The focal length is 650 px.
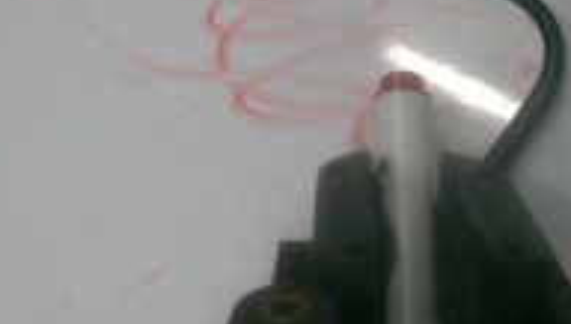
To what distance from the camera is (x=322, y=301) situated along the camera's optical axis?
0.071 meters

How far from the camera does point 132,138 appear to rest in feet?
0.495

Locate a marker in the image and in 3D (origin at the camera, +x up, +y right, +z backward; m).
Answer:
(405, 203), at (-0.006, 0.018, -0.096)

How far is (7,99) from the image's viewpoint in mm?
174

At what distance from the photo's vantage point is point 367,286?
0.075 meters

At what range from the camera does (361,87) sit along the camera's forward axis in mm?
132

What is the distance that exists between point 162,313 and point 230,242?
1.9 cm

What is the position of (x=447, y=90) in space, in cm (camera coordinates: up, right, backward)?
(1.4, 3.1, -12.3)

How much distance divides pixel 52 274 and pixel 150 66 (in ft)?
0.172

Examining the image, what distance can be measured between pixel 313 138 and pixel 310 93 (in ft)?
0.035

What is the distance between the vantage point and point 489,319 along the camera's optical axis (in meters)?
0.071

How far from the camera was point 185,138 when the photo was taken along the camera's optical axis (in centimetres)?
14.5

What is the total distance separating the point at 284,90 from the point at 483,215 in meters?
0.069

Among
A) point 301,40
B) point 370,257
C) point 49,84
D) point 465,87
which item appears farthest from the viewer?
point 49,84

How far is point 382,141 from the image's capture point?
0.351ft

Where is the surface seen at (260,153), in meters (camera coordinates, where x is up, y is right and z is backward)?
(0.002, -0.005, -0.135)

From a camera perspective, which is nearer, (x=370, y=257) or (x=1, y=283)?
(x=370, y=257)

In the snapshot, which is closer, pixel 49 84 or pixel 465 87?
pixel 465 87
